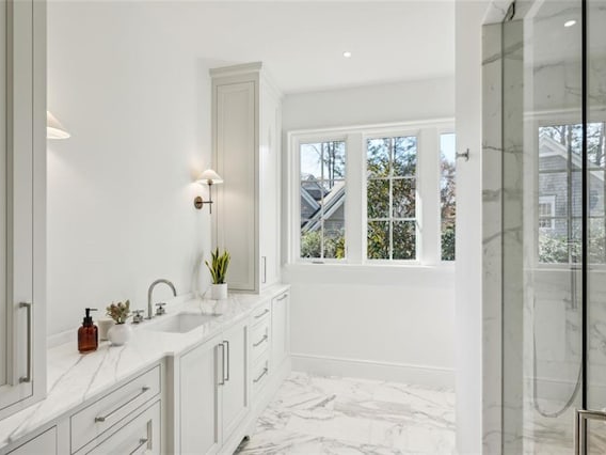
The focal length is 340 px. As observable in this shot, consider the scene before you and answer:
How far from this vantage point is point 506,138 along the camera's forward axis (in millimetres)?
1347

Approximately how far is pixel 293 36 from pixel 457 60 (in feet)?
3.62

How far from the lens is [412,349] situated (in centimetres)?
308

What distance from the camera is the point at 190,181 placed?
2.63 m

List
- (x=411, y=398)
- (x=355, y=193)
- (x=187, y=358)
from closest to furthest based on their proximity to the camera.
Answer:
(x=187, y=358) < (x=411, y=398) < (x=355, y=193)

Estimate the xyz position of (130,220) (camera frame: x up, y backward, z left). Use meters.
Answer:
(0.04, -2.00, 1.00)

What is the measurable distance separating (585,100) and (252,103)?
2.31 meters

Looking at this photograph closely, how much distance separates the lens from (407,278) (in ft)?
10.1

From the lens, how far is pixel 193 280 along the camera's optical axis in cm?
264

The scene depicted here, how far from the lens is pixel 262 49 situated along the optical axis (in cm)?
255

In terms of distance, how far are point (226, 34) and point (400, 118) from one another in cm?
163

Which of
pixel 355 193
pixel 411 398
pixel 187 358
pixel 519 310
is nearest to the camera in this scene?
pixel 519 310

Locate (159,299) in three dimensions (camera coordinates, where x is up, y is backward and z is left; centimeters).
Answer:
(-47, -224, 94)

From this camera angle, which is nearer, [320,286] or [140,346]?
[140,346]

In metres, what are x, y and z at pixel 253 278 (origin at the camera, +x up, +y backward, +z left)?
(-0.42, -2.82, 0.41)

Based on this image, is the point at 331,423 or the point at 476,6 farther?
the point at 331,423

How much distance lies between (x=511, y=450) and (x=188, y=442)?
1.35 m

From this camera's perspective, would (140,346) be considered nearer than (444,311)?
Yes

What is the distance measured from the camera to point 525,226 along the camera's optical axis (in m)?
1.28

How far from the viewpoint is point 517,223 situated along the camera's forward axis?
1.32 metres

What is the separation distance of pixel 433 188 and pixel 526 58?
189 centimetres

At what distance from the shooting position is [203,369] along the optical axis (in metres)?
1.71

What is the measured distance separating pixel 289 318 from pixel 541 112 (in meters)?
2.67
